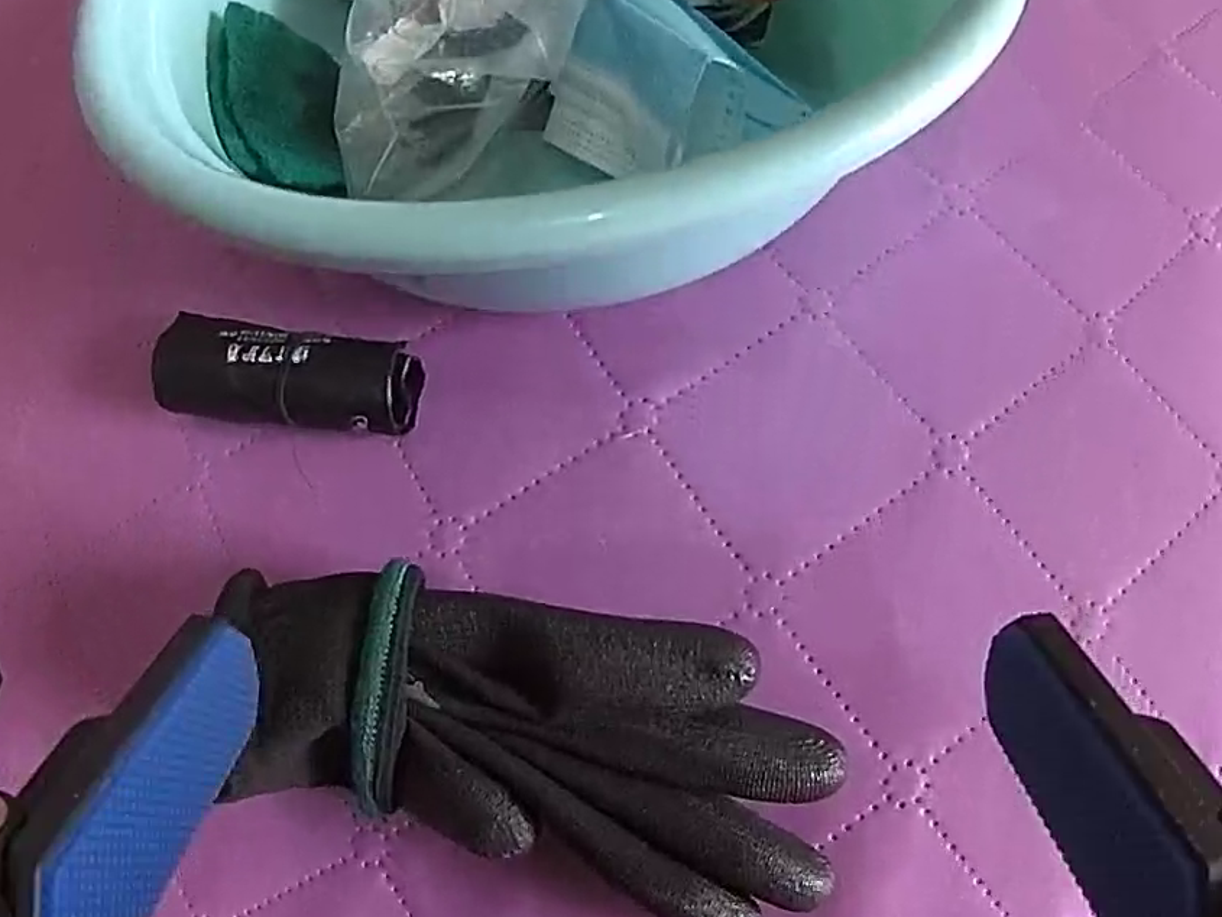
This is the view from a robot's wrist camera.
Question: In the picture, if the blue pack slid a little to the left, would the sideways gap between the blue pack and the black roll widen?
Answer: No.

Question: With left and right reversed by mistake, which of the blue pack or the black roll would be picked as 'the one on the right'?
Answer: The black roll.

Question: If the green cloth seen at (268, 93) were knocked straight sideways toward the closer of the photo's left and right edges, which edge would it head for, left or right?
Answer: Left.

